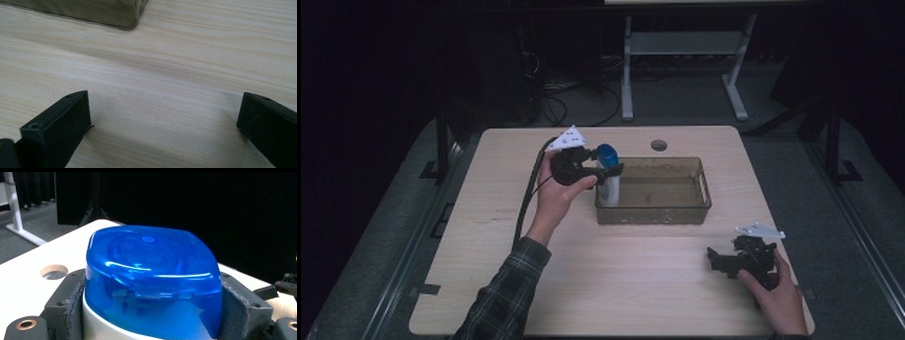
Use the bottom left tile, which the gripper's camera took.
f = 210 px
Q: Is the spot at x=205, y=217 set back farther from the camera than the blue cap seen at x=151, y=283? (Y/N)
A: Y
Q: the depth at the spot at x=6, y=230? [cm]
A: About 162.8 centimeters from the camera.
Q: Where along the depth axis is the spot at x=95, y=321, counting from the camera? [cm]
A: Approximately 7.2 centimeters.
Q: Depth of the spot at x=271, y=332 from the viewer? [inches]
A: Its depth is about 2.9 inches.
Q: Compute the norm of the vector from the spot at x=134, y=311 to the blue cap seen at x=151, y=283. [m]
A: Somewhere around 0.011 meters.
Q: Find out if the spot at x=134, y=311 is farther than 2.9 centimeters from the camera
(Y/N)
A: Y
